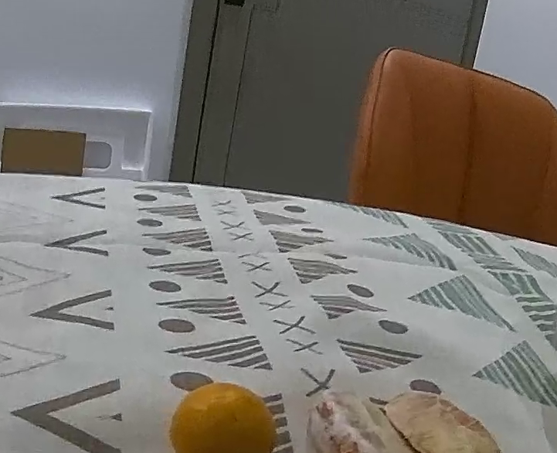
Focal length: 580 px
Checking: how far is the spot at pixel column 137, row 187 from my camera right now in m?
0.47 m

Give the depth of the spot at pixel column 354, row 124 relative to the camera. (Unit: m)
1.79 m

Report the point-to-point distance between the spot at pixel column 73, row 51 and the spot at pixel column 296, row 202. (Unit: m)
1.28 m

